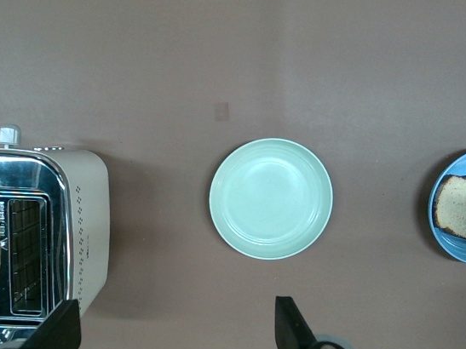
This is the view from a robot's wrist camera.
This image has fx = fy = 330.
If the left half of the photo were blacked out, could you still see the toaster at (48,191)? Answer: no
To place a caption next to the toaster at (48,191) outside the gap between the toaster at (48,191) and the gripper, should it sit to the right or left of the toaster at (48,191)? Answer: left
